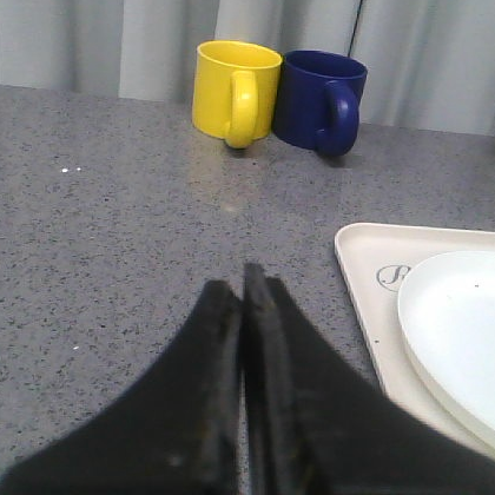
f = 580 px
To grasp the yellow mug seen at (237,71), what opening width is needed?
0.08m
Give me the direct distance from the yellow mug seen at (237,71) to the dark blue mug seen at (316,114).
0.09m
